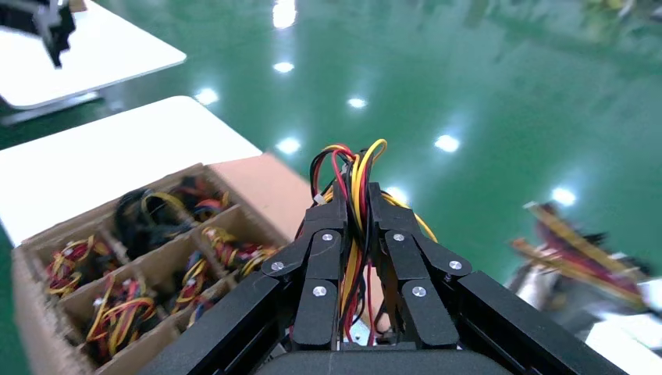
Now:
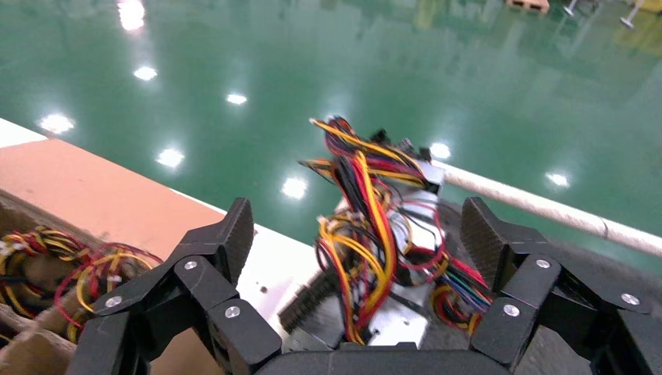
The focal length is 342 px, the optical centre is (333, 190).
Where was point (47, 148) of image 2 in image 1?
[266, 164]
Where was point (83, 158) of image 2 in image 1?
[293, 180]
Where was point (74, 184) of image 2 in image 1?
[291, 205]
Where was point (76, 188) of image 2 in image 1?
[293, 210]
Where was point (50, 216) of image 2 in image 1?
[280, 233]
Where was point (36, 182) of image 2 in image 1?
[266, 198]
